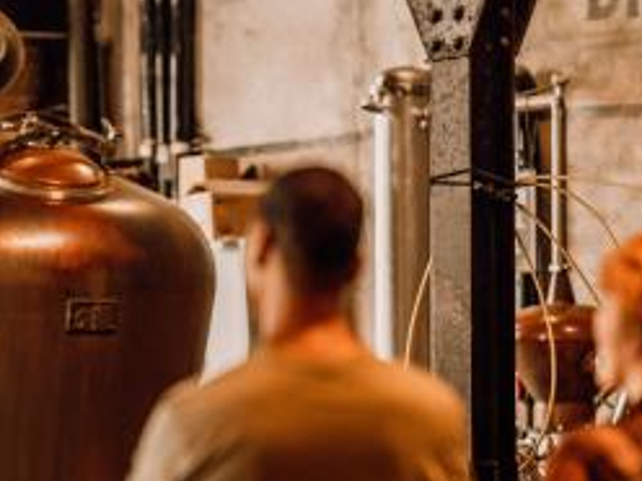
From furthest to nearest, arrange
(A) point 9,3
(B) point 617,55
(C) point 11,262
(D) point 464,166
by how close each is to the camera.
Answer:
(A) point 9,3 → (B) point 617,55 → (C) point 11,262 → (D) point 464,166

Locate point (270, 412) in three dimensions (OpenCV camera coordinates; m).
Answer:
(-0.06, 0.22, 4.03)

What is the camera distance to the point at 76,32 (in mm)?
16344

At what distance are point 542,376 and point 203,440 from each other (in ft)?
24.0

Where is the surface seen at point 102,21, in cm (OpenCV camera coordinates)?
(-114, -114, 1643)

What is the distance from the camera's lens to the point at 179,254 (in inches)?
451

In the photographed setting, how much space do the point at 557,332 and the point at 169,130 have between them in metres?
5.03

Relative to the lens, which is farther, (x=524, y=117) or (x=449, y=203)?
(x=524, y=117)

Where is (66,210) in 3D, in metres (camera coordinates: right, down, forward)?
(-0.90, -0.11, 11.16)

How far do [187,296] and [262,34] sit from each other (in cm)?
409

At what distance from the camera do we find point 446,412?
4131 millimetres

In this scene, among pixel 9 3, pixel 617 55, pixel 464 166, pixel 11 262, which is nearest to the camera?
pixel 464 166

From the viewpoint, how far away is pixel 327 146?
48.9ft

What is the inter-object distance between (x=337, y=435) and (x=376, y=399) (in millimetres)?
77

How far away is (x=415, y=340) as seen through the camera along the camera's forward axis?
1225 cm

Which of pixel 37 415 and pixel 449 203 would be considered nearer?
pixel 449 203

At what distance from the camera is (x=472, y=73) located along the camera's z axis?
26.7ft

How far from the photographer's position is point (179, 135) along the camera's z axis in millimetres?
15629

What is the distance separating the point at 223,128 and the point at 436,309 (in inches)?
291

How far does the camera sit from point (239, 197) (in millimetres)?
14830

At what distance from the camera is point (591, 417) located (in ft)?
37.3

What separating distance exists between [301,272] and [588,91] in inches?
371

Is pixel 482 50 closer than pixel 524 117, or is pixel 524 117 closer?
pixel 482 50
